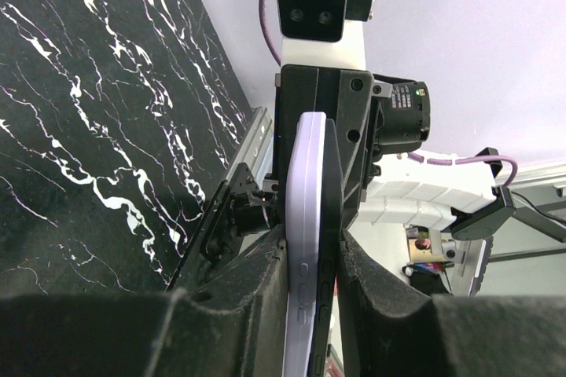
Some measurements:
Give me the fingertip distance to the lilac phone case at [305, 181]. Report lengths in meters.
0.038

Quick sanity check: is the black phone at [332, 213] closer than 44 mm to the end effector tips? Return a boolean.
true

